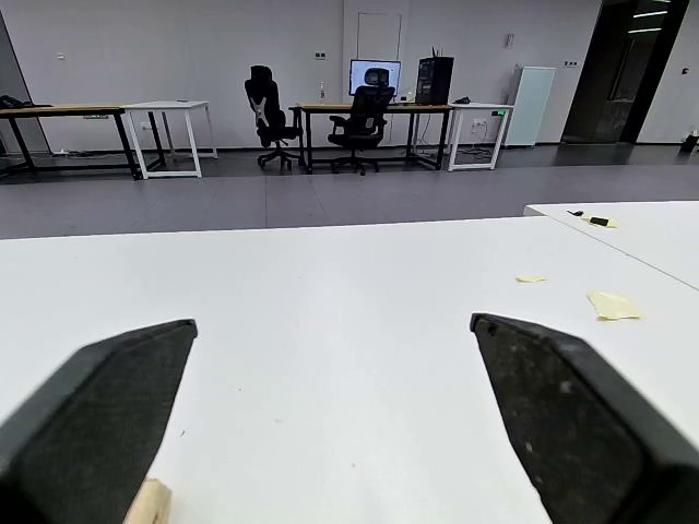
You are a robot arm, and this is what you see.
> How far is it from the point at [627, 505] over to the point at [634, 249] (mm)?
438 mm
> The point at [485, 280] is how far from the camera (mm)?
312 mm
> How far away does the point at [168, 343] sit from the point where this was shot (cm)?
8.5 cm
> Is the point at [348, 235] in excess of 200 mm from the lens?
yes
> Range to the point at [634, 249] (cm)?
37.1 cm
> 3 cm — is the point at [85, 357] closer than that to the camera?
no
